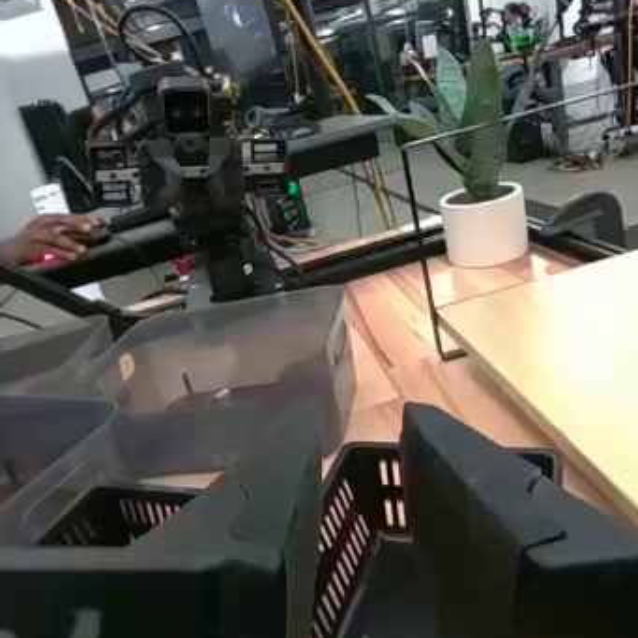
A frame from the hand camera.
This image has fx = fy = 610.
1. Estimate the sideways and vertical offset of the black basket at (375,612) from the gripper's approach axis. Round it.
Shift 2 centimetres right and 19 centimetres down.
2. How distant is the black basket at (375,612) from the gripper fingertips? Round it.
23 centimetres away.
